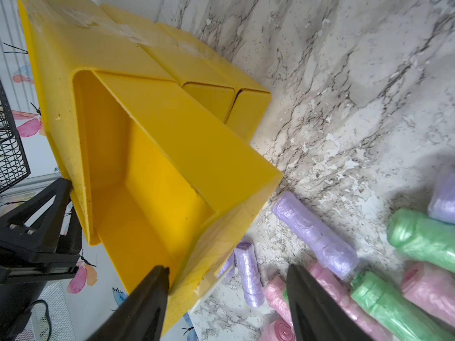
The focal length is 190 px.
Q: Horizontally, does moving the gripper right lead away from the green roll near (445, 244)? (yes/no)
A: no
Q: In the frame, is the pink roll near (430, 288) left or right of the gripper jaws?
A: right
